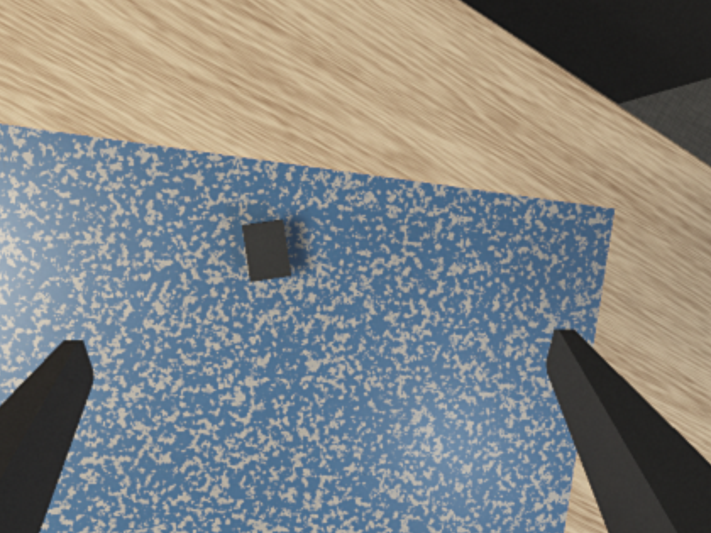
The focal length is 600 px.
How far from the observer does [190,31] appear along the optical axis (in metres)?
0.350

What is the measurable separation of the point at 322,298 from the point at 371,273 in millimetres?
35

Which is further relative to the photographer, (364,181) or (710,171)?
(710,171)

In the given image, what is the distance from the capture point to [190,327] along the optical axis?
366mm

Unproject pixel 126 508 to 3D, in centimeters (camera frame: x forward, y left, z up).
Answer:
(37.0, 14.2, -14.9)

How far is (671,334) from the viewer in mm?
423

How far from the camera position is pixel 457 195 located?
387 millimetres

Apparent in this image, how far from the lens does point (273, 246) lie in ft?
1.160

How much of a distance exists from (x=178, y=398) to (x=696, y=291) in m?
0.351

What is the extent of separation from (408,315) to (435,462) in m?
0.100

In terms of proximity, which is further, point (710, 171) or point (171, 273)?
point (710, 171)

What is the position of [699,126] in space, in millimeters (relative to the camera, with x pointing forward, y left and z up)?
(1350, -751, 307)

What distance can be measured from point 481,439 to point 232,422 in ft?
0.536

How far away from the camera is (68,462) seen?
1.185ft

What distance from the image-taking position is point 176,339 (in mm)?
365

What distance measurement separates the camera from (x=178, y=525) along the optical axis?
14.82 inches
